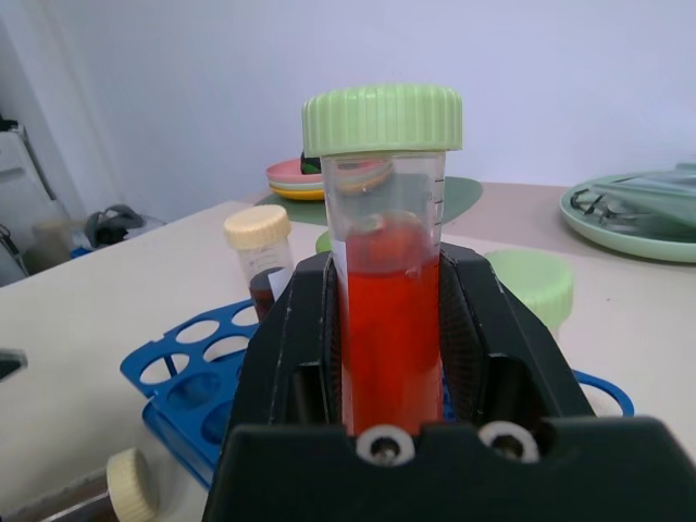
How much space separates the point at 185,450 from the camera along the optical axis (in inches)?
7.94

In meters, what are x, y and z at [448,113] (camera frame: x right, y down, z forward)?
(0.019, -0.027, 0.079)

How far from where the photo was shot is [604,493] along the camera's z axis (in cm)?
4.9

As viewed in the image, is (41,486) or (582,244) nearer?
(41,486)

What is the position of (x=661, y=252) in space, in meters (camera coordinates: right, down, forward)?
(0.241, -0.005, 0.329)

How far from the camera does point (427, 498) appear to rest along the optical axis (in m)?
0.049

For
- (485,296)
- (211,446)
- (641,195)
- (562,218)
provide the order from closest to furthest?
1. (485,296)
2. (211,446)
3. (641,195)
4. (562,218)

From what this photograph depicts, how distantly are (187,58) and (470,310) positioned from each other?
3.135ft

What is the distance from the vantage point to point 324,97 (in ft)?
0.253

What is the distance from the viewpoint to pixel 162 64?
91.6 centimetres

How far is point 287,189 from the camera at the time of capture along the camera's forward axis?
610 millimetres

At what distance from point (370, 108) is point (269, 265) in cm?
15.8

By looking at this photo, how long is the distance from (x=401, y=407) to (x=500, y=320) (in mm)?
37

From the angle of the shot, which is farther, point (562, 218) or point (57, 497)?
point (562, 218)

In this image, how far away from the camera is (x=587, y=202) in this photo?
416mm

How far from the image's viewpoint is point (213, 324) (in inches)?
13.76

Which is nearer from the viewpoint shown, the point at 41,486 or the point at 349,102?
the point at 349,102

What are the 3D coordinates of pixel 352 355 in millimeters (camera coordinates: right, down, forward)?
(1, 21, 94)

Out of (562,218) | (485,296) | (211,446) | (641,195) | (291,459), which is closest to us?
(291,459)

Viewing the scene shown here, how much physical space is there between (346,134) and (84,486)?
0.685 feet

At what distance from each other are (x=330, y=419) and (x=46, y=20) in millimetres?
1492

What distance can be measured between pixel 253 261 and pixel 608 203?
0.339m

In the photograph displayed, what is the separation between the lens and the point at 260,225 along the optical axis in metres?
0.214
